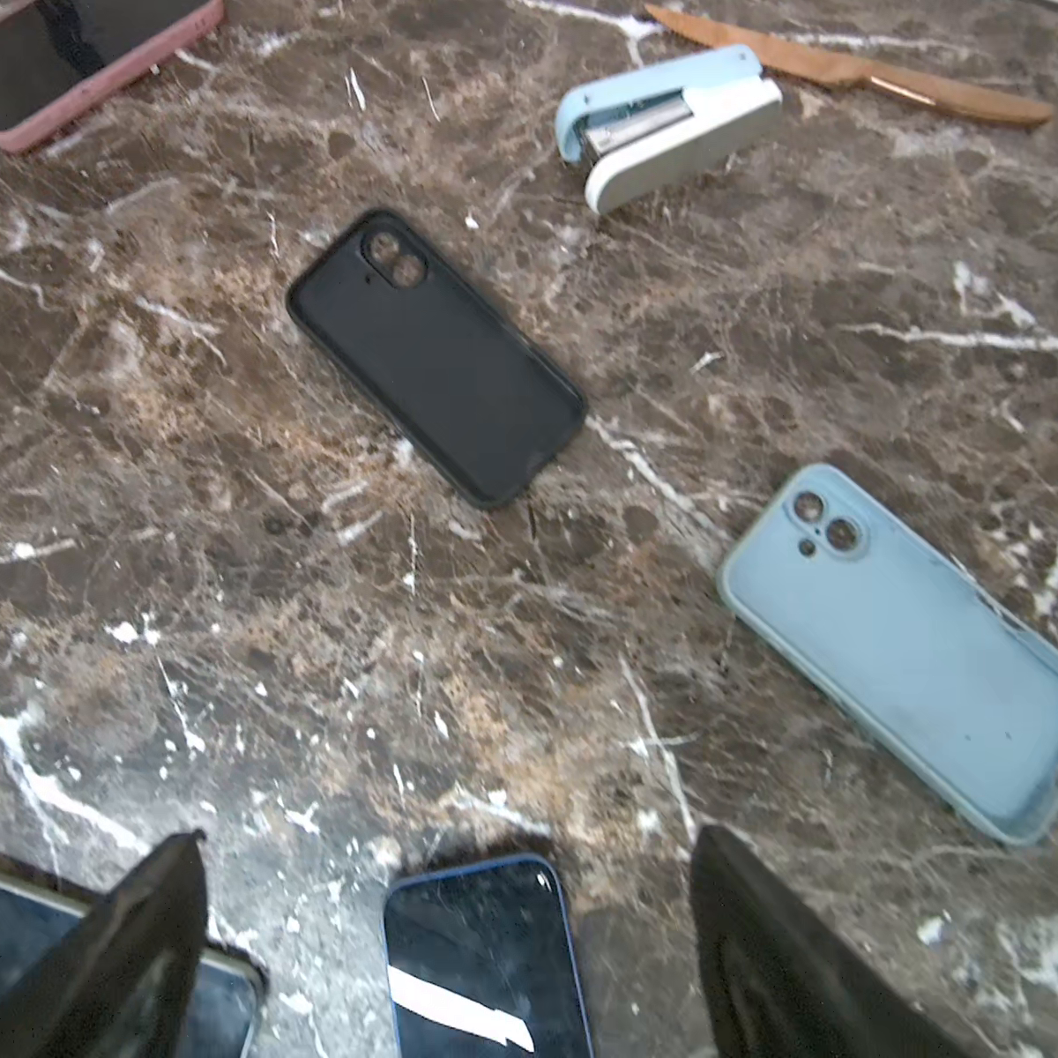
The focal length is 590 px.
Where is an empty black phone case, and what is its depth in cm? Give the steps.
Pixel: (436, 358)
Edges: (327, 248), (546, 466)
Size in the image = sqrt((546 - 327)**2 + (466 - 248)**2) = 309 px
Actual size ~ 15.3 cm
Depth = focal length * actual size / size in the image = 590 * 15.3 / 309 = 29.2 cm
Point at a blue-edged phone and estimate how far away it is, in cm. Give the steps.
Pixel: (487, 962)
Edges: (388, 978), (575, 951)
Size in the image = sqrt((575 - 388)**2 + (978 - 951)**2) = 189 px
Actual size ~ 7.3 cm
Depth = focal length * actual size / size in the image = 590 * 7.3 / 189 = 22.8 cm
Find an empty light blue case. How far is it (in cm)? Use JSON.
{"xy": [912, 651], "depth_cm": 24.9}
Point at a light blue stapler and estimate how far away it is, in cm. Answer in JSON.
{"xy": [666, 124], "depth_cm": 28.9}
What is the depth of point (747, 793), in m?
0.24
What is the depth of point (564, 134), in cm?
29.8
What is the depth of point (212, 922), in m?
0.24
